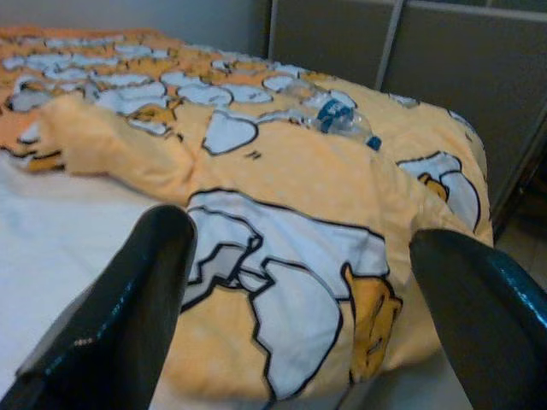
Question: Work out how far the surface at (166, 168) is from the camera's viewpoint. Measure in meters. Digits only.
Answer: 0.405

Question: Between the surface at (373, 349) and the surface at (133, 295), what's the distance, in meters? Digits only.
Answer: 0.400

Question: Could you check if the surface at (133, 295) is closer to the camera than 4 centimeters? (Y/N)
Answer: N

